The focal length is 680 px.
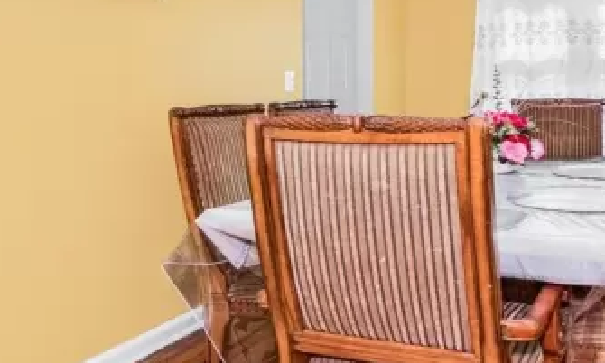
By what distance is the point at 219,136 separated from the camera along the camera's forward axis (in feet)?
7.86

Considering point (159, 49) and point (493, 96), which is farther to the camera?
point (493, 96)

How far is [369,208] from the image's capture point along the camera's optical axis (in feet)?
4.18

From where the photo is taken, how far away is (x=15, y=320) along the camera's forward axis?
2298 millimetres

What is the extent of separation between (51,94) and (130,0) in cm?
50

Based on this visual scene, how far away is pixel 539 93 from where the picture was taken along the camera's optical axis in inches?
182

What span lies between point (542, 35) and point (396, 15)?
1096mm

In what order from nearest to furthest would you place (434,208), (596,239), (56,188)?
(434,208) < (596,239) < (56,188)

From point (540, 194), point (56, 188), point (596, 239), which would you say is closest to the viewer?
point (596, 239)

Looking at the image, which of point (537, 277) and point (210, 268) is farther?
point (210, 268)

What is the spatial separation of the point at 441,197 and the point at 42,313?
1645 mm

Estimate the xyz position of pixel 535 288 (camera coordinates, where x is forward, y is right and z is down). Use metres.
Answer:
(2.10, 0.73, 0.33)

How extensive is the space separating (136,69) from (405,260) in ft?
5.54

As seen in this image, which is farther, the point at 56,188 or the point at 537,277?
the point at 56,188

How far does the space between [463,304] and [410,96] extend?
13.4 feet

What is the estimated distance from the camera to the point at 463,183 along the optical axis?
1.17 m

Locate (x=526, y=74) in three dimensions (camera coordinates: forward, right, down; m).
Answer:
(4.65, 1.61, -0.76)

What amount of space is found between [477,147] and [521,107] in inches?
98.1

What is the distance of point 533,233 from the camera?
154 centimetres

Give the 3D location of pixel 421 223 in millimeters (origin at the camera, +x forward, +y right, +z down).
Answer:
(1235, 220, 75)

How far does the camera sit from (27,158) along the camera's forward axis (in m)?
2.27

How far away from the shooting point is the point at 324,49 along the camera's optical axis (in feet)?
16.5

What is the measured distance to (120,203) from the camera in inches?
104
